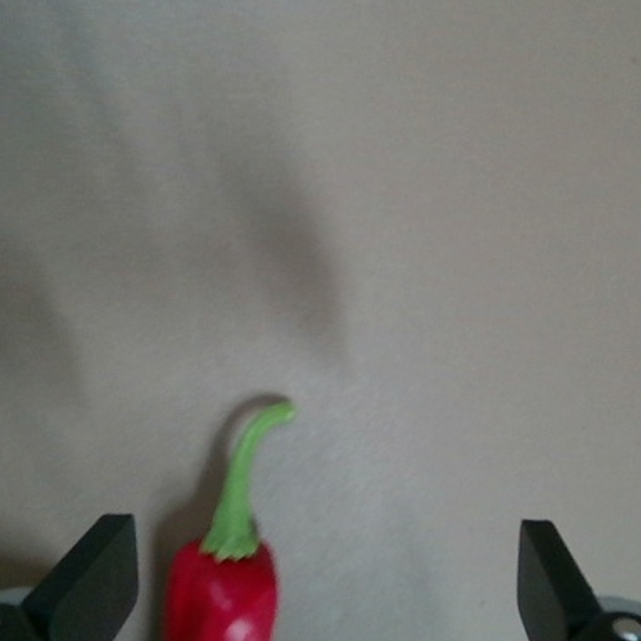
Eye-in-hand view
Compared with the jaws, the chili pepper @ (218,626) is off to the left.
In this image, the depth of the chili pepper @ (218,626) is roughly nineteen centimetres.
For the arm to point straight at the chili pepper @ (218,626), its up/down shift in the gripper's own frame is three centimetres down.
